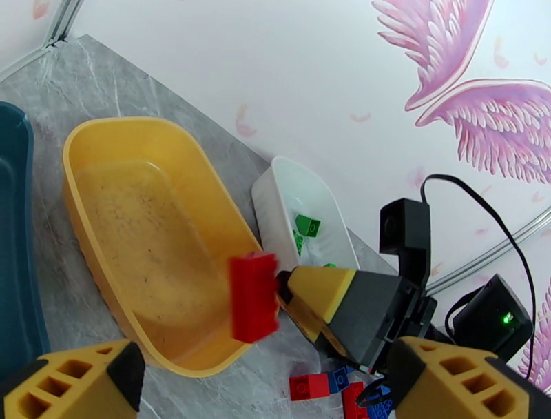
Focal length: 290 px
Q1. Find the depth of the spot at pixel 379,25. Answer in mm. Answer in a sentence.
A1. In camera coordinates, the spot at pixel 379,25 has a depth of 346 mm.

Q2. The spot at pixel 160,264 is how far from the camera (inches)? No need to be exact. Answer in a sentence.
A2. From where the picture was taken, the spot at pixel 160,264 is about 11 in away.

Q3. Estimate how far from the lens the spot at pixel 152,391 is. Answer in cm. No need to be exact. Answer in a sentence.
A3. The distance from the camera to the spot at pixel 152,391 is 20 cm.

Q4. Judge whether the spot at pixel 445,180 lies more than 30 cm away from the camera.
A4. Yes

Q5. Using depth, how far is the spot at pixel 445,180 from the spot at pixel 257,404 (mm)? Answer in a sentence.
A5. Measured point to point, the spot at pixel 445,180 and the spot at pixel 257,404 are 563 mm apart.

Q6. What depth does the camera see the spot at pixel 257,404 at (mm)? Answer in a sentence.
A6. The distance between the lens and the spot at pixel 257,404 is 264 mm.

